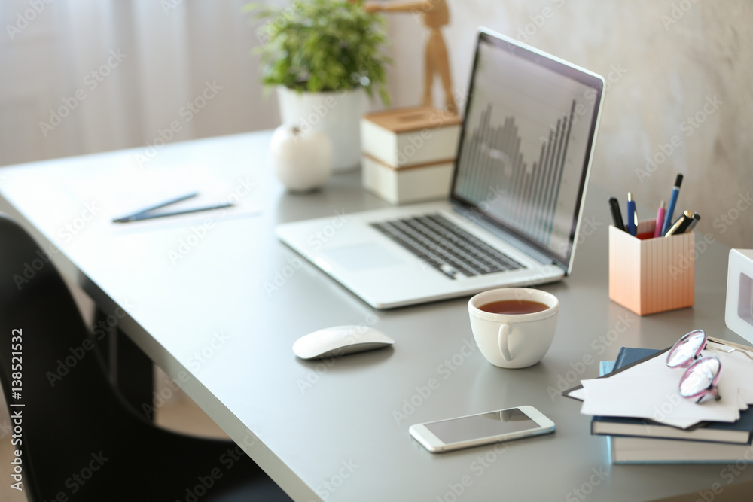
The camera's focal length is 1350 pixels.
Question: Quick question, how long is the white smartphone? In m, please. Format: JSON
Answer: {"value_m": 0.13}

Question: Give the true size of the laptop along its longest axis. In m, please. Format: JSON
Answer: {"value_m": 0.40}

Question: Need depth of the pen located at x=174, y=213 from the camera. In m, please. Format: JSON
Answer: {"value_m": 1.78}

Question: How long is it, the white computer mouse? In m, please. Format: JSON
Answer: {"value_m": 0.10}

Question: Figure out the length of the pen located at x=174, y=213. In m, please. Format: JSON
Answer: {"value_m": 0.16}

Question: Camera distance of the pen holder? In m, please. Format: JSON
Answer: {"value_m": 1.43}

Question: Which one's nearer, the white smartphone or the laptop? Format: JSON
Answer: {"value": "white smartphone"}

